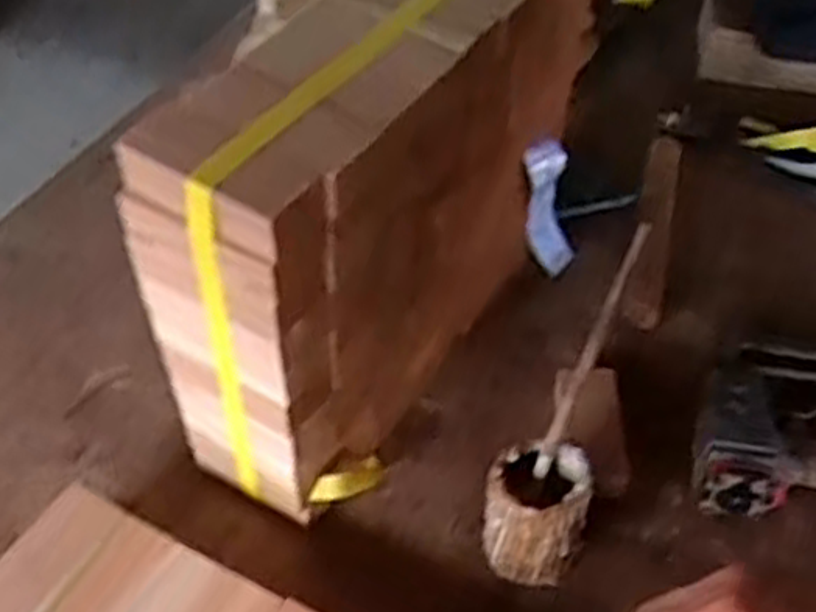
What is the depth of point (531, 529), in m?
0.664
